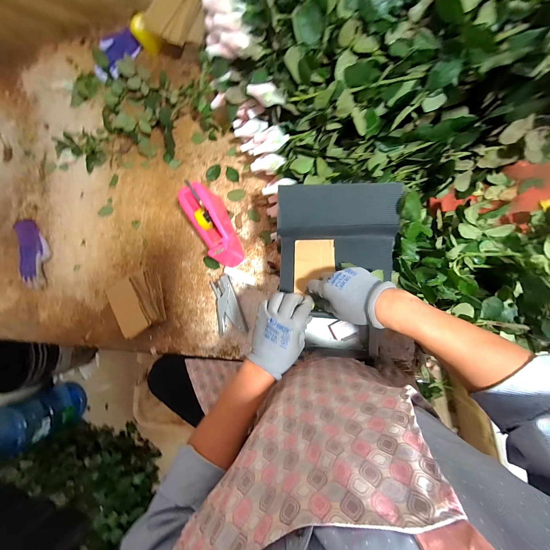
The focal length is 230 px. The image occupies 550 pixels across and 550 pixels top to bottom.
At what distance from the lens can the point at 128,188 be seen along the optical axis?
2.252 feet

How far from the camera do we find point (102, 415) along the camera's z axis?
1.476m

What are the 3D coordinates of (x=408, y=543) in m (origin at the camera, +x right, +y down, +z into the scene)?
(0.082, 0.164, 0.142)

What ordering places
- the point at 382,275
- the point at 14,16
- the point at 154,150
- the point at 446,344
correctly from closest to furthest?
the point at 446,344 < the point at 382,275 < the point at 154,150 < the point at 14,16

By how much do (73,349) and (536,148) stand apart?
6.505 feet

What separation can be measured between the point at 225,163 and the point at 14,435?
1668mm

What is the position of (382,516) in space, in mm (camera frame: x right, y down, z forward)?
(72, 161, 156)

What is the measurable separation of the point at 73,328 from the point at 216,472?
2.025 ft

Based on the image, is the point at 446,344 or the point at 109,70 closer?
the point at 446,344

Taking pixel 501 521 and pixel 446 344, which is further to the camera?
pixel 446 344

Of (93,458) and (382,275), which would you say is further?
(93,458)

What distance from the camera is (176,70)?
737mm

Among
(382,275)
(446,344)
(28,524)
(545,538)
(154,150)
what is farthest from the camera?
(28,524)

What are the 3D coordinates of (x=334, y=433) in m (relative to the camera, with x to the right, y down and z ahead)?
(0.060, 0.157, 0.232)

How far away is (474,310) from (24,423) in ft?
6.355

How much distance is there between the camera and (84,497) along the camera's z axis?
42.28 inches

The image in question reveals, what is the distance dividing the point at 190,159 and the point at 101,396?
5.423 ft

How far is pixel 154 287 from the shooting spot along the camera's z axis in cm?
62.8

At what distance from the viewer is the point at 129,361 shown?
1602 millimetres

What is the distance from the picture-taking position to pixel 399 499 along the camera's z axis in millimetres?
163

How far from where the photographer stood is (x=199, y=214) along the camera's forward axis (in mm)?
549

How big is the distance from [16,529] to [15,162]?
4.660 feet

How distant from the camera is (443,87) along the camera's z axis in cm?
40.5
